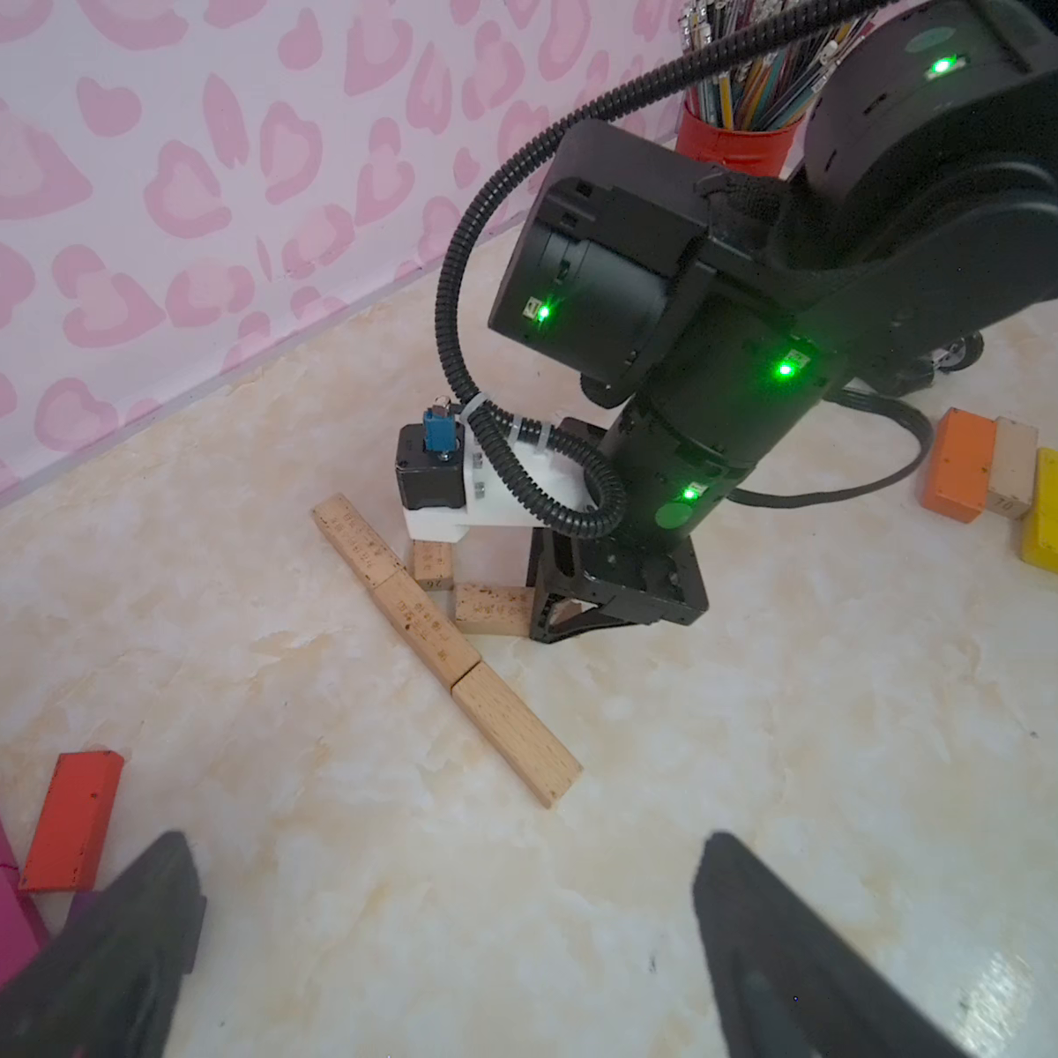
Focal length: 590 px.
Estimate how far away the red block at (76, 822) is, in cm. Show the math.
Real span ≈ 3.4 cm
Endpoints: (40, 814), (107, 830)
Span in the image = √((107 − 40)² + (830 − 814)²) = 69 px
Depth = focal length × real span / span in the image = 590 × 3.4 / 69 = 29.1 cm
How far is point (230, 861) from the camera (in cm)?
29.6
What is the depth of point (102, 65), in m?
0.36
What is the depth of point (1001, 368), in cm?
46.5
